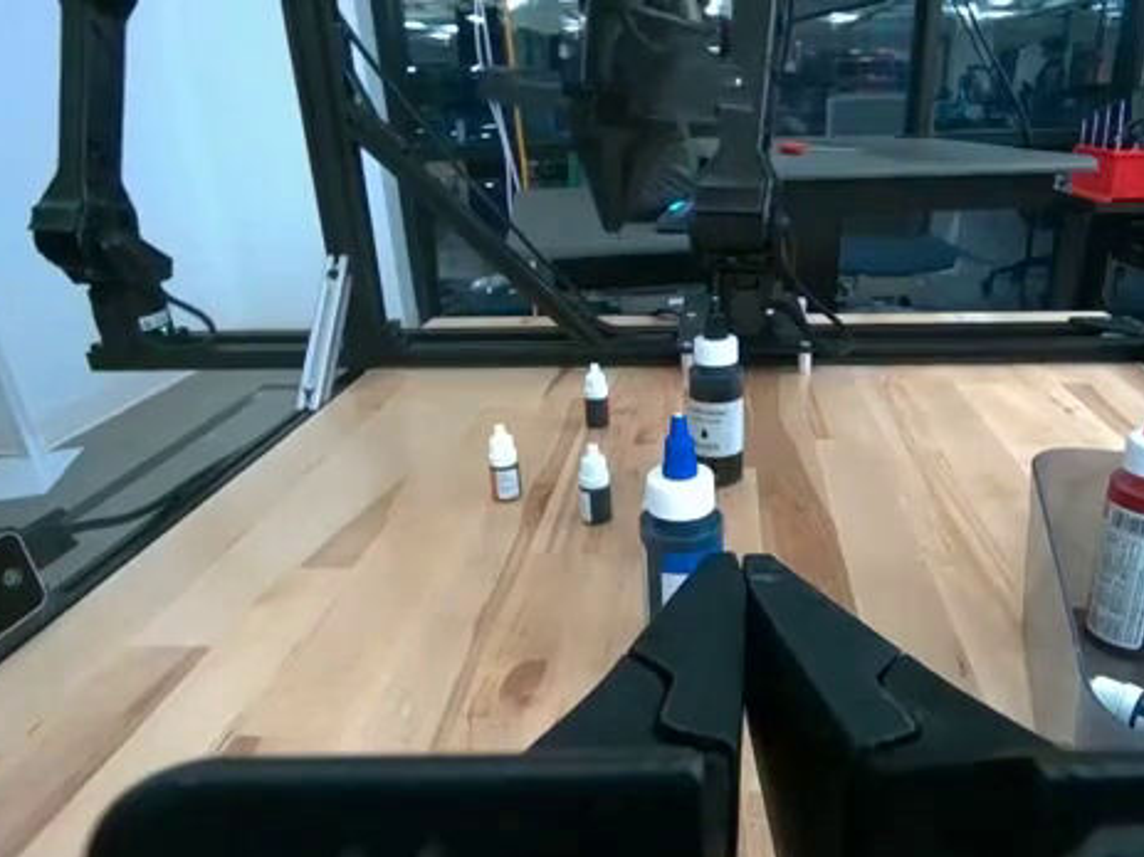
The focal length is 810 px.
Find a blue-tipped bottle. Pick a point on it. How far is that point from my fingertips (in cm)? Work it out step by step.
Where the fingertips would meet: pixel (745, 583), depth ≈ 10.9 cm
Blue-tipped bottle: pixel (683, 519), depth ≈ 31.4 cm
Ahead = object depth − fingertip depth = 31.4 − 10.9 = 20.5 cm
Right of the fingertips ≈ -0.5 cm
Down from the fingertips ≈ 1.0 cm
Straight-line distance = √(ahead² + right² + down²) = √(20.5² + (-0.5)² + 1.0²) = 20.5 cm
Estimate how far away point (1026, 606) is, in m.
0.376
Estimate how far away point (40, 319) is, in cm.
267.7
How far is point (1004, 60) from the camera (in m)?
3.092
